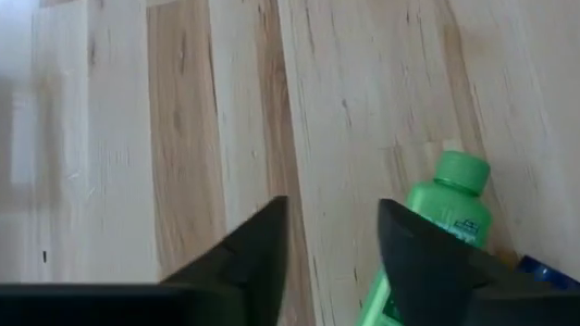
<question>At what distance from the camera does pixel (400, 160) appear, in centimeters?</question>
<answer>Around 18.7 centimeters</answer>
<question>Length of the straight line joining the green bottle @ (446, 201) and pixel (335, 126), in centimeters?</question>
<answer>Around 7.1 centimeters</answer>
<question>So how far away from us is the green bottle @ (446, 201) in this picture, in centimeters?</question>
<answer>Around 15.6 centimeters</answer>
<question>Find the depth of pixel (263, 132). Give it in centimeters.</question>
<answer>Around 20.5 centimeters</answer>
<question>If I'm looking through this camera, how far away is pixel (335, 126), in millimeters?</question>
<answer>Around 197 millimeters</answer>
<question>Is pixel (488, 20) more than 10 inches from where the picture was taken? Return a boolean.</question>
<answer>False</answer>
